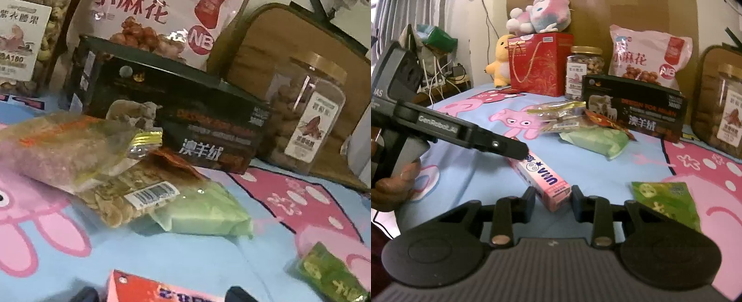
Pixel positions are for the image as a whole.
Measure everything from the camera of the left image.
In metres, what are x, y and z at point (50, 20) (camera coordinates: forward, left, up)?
(0.330, 0.139, 0.145)

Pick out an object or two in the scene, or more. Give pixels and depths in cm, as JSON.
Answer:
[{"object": "black box", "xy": [173, 113], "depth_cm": 31.1}]

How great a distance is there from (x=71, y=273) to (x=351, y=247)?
30.6 cm

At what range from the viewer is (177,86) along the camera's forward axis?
0.985 ft

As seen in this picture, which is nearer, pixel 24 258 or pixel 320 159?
pixel 24 258

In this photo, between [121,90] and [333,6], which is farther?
[333,6]

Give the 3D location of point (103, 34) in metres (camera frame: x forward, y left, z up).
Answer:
(0.397, 0.097, 0.145)

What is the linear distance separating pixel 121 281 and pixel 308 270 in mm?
167

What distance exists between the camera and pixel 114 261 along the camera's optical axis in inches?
7.12

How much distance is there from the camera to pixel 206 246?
231mm

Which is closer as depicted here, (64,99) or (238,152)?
(64,99)

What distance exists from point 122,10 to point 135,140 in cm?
24.2

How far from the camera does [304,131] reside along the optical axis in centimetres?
45.7

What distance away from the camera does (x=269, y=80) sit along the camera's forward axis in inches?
22.64

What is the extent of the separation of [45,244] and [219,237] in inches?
5.07

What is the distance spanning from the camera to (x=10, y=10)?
0.30 meters

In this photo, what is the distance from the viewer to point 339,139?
714 mm

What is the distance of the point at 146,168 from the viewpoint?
245mm
